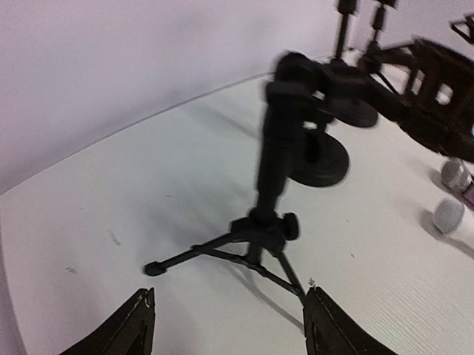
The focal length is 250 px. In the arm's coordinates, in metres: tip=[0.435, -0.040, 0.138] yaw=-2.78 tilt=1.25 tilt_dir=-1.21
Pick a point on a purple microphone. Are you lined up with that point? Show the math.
Purple microphone: pixel (449, 177)
Where the gripper would land if lowered straight down: (230, 344)
Gap right in the image ≈ 0.353 m
Gap up in the image ≈ 0.180 m
Image right, in the arm's axes = (cos(yaw), sin(yaw)) = (cos(-2.78), sin(-2.78)) = (-0.935, -0.354)
Image up, in the arm's axes = (-sin(yaw), cos(yaw)) = (0.354, -0.935)
Move = gap right × image right + gap up × image up = 0.353 × (-0.935, -0.354) + 0.180 × (0.354, -0.935) = (-0.266, -0.293) m
Goal = tip + move = (0.435, -0.040) + (-0.266, -0.293) = (0.169, -0.333) m
Distance to move = √((-0.266)² + (-0.293)²) = 0.396 m
Lined up (within 0.02 m)? 0.396 ≥ 0.02, so no
